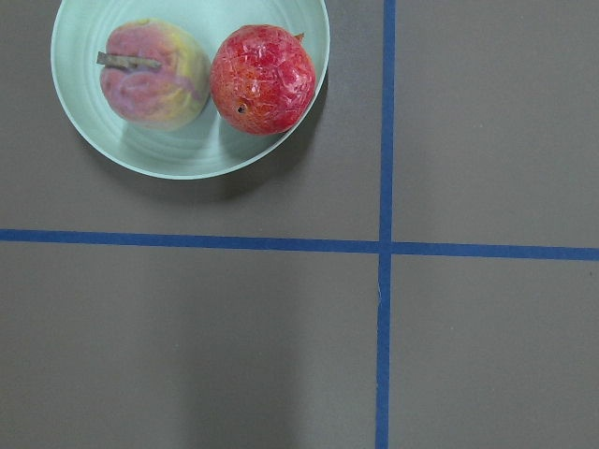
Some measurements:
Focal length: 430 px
Relative to the camera, point (285,418) sits at a depth of 34.6 cm.
The distance from the camera to point (94,343) comes out to 35.7 cm.
In this image, the depth of point (165,198) is roughly 36.5 cm.
